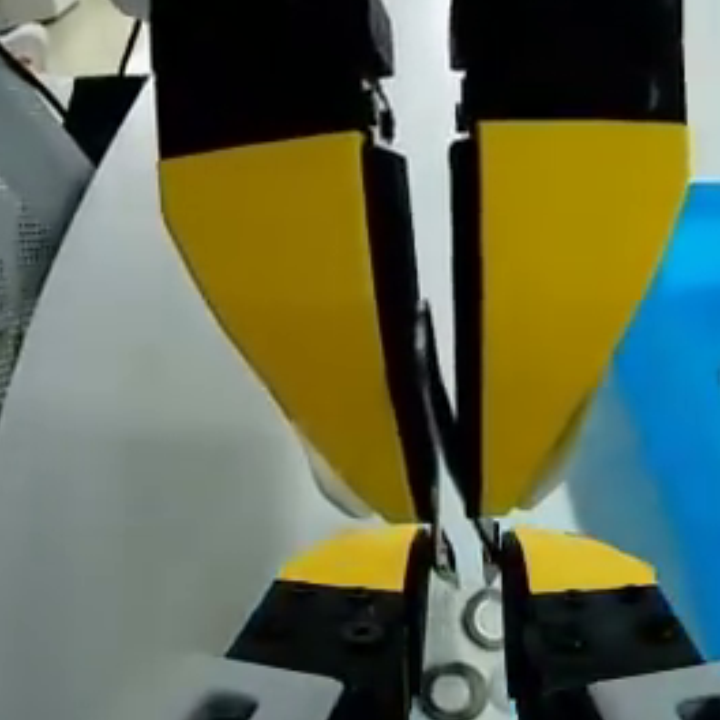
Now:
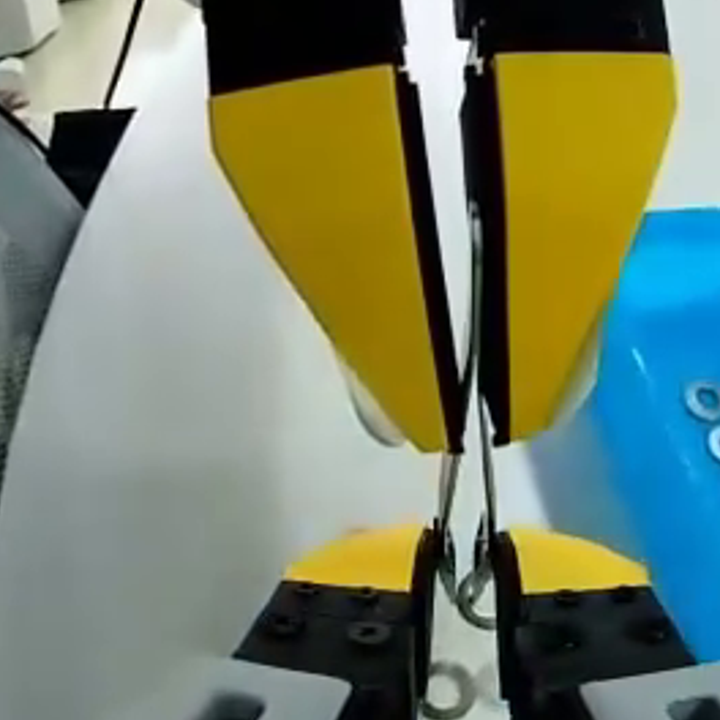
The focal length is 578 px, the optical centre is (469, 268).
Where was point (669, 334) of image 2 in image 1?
[707, 314]
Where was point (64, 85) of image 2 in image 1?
[85, 51]
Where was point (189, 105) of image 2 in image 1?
hidden
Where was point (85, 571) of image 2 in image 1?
[74, 545]
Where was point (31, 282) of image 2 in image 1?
[38, 247]
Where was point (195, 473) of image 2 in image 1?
[195, 444]
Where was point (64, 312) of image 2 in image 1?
[68, 272]
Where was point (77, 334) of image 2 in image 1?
[81, 294]
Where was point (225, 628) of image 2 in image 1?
[218, 613]
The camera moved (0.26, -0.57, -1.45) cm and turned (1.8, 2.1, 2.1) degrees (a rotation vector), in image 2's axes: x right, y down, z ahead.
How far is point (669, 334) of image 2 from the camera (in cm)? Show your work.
Match in image 1: (707, 314)
Lens distortion: too large to triangulate
Estimated depth: about 23.9 cm
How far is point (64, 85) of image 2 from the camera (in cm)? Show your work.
Match in image 1: (85, 51)
Lens distortion: too large to triangulate
Estimated depth: about 197.7 cm
